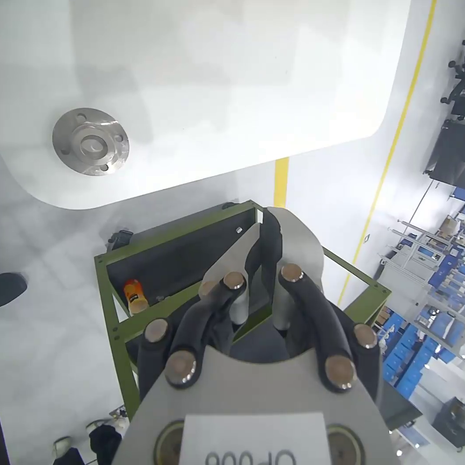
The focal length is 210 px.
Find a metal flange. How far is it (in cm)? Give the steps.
Position in the image: (90, 142)
Opposite edges: (73, 170), (107, 114)
Apparent span = sqrt((107 - 73)**2 + (170 - 114)**2) = 66 px
Physical span ~ 5.8 cm
Depth = focal length * physical span / apparent span = 210 * 5.8 / 66 = 18.5 cm
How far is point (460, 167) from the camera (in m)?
2.323
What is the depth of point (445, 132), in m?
2.362
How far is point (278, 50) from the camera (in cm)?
24.9
